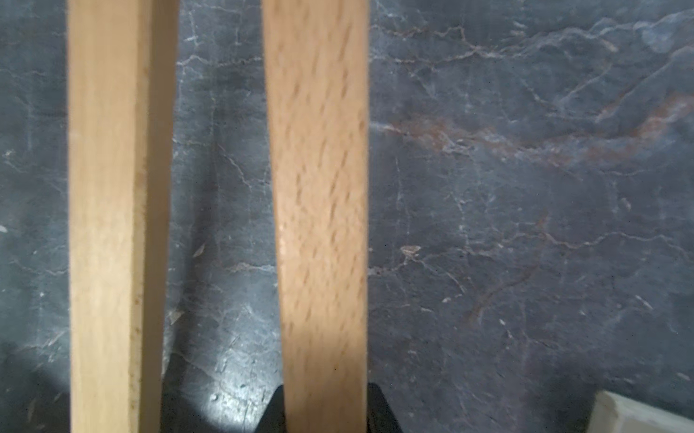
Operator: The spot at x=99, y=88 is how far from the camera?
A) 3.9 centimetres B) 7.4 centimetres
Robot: B
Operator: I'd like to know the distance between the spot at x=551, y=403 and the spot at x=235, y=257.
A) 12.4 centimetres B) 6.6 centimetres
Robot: A
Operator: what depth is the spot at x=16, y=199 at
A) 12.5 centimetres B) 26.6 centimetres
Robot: A
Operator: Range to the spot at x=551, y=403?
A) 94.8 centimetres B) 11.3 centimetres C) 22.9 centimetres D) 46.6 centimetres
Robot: B
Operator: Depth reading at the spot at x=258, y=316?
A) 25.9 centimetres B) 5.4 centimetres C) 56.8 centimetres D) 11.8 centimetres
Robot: D
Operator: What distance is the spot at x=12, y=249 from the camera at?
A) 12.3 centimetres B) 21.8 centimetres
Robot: A
